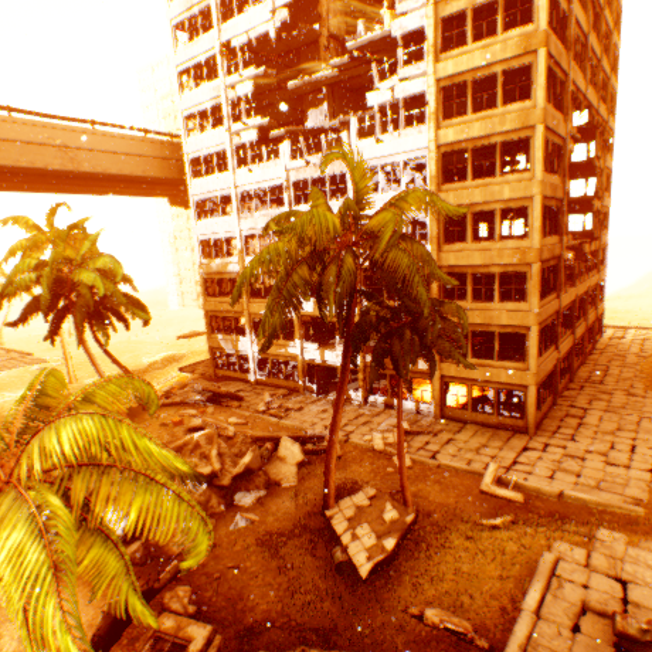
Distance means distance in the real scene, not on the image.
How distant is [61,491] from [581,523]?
1594 centimetres

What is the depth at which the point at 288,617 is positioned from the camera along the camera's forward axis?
1243 cm

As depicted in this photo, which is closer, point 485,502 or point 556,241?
point 485,502

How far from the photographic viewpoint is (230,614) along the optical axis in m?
12.5

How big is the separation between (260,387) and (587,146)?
3498 cm

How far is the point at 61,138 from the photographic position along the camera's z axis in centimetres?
3044

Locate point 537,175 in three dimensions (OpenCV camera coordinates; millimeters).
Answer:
(9506, -6716, 20862)

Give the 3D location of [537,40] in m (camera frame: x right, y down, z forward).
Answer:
(9.00, -12.09, 20.01)

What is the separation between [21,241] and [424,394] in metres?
33.5

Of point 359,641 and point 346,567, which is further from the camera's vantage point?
point 346,567

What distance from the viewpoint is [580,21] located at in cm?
2529

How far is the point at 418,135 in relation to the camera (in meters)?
23.8

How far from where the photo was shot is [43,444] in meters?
5.93

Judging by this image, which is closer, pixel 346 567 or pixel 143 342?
pixel 346 567

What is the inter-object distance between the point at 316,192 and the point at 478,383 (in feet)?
46.8

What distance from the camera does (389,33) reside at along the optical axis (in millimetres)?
23978

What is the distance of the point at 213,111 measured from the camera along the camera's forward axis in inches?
1413

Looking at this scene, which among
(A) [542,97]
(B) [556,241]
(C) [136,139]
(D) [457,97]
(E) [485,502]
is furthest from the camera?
(C) [136,139]

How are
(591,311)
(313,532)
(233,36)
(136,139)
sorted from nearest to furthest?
(313,532)
(233,36)
(136,139)
(591,311)

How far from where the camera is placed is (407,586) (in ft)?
42.7

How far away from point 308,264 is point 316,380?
17.6m

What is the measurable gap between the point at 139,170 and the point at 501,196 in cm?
2689

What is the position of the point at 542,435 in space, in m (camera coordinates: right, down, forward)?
(10.93, 5.63, 22.93)
